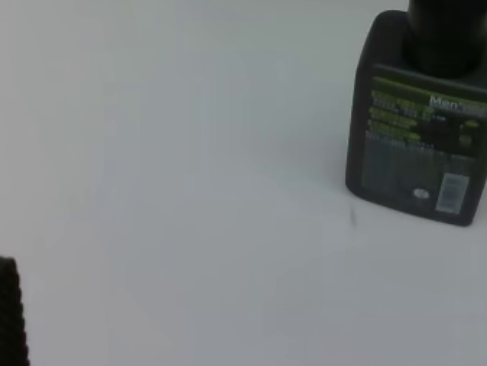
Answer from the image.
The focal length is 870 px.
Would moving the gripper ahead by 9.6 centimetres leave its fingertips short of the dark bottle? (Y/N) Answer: Y.
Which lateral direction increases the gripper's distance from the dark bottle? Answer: Left.
